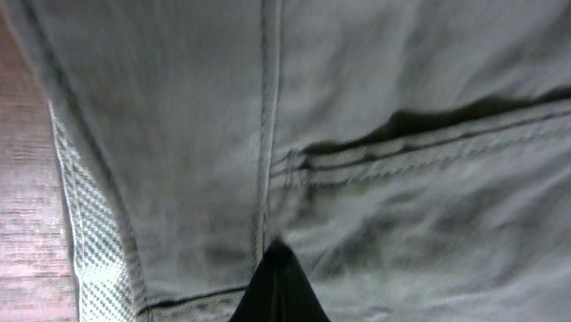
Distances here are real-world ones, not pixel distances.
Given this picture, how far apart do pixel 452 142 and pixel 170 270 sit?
0.09m

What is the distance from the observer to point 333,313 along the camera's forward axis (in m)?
0.11

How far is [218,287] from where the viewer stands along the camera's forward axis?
0.326ft

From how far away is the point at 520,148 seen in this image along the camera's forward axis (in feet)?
0.29

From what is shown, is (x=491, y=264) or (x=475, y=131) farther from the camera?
(x=491, y=264)

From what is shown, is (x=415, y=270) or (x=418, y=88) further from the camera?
(x=415, y=270)

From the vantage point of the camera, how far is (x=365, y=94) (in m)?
0.08

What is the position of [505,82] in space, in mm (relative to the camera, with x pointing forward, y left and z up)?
(83, -59, 21)

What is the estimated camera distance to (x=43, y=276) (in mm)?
92

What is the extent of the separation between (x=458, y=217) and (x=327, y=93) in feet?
0.20

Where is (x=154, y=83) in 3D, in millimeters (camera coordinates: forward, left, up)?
(70, 30, 18)

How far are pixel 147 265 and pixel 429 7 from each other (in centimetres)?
10.2

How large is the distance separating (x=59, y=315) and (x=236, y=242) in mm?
65

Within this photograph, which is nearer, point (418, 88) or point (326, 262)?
point (418, 88)

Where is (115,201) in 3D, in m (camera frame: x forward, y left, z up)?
(0.082, 0.045, -0.011)

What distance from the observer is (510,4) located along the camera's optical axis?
0.235ft

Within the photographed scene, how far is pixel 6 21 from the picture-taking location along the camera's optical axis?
62 millimetres

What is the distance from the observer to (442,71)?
79mm

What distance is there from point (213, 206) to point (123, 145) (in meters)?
0.03

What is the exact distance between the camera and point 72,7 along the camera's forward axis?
0.200ft

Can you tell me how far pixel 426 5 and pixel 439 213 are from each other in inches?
2.41
